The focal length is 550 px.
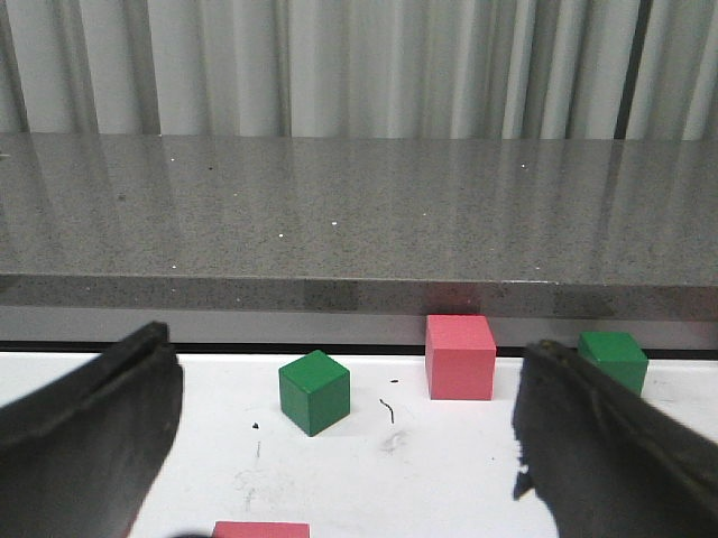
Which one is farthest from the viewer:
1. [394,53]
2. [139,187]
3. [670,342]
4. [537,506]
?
[394,53]

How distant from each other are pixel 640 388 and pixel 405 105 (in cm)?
76.4

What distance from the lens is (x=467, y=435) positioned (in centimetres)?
50.1

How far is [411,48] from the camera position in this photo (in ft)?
3.613

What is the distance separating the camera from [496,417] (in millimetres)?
522

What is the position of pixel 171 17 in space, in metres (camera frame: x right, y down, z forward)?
(-0.363, -0.437, 1.068)

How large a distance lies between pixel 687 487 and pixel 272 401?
50.8 cm

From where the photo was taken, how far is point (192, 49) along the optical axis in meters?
1.110

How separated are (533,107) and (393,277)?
2.459 ft

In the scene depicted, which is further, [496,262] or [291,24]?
[291,24]

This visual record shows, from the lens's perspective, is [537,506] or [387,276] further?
[387,276]

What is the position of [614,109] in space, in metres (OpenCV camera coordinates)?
(0.519, -0.275, 1.131)

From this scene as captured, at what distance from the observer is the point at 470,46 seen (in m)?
1.082

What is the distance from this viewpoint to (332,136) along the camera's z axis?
117.9 cm

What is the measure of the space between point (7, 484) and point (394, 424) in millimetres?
477

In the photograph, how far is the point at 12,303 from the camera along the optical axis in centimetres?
59.8

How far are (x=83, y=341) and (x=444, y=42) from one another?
2.798ft

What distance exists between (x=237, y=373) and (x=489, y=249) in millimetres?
314

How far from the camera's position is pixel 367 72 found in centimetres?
114.2

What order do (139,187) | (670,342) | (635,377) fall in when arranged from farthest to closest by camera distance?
1. (139,187)
2. (670,342)
3. (635,377)

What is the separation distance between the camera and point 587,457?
86 millimetres

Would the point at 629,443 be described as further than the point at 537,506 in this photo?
No

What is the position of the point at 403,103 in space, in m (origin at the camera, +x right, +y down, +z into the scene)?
(0.090, -0.291, 1.139)
